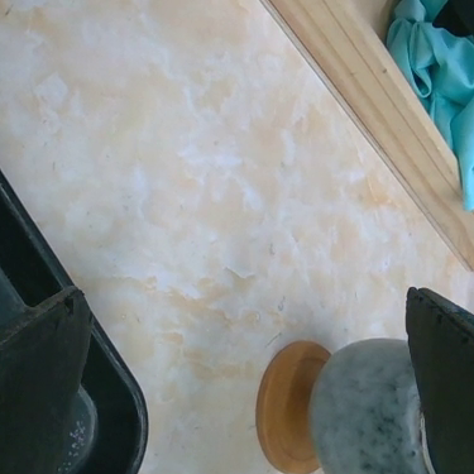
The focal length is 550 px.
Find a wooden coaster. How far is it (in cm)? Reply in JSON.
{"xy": [291, 374], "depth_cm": 37.1}
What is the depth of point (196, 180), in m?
0.330
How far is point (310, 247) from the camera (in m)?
0.405
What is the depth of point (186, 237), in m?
0.321
